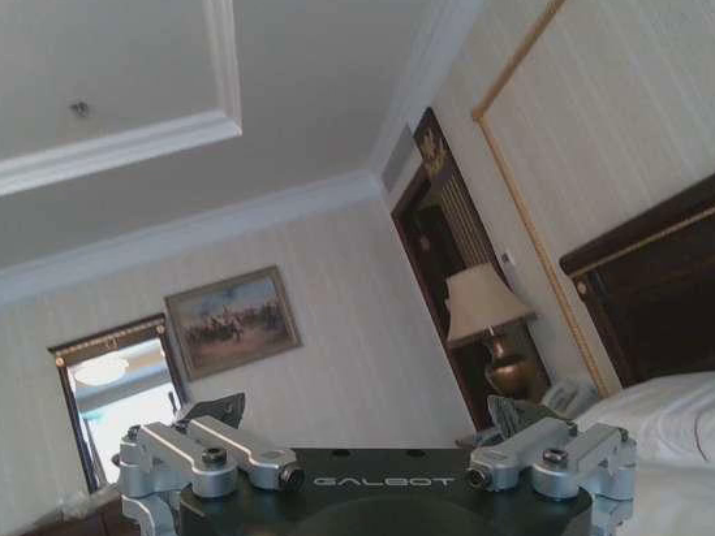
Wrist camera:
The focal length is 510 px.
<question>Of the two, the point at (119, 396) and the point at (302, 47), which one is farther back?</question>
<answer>The point at (119, 396)</answer>
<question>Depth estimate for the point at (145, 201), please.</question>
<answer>~310 cm</answer>
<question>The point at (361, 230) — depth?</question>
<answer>~381 cm</answer>
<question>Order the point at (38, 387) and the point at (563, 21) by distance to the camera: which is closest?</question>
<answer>The point at (563, 21)</answer>
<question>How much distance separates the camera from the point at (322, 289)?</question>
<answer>~363 cm</answer>
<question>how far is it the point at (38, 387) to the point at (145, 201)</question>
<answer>~137 cm</answer>
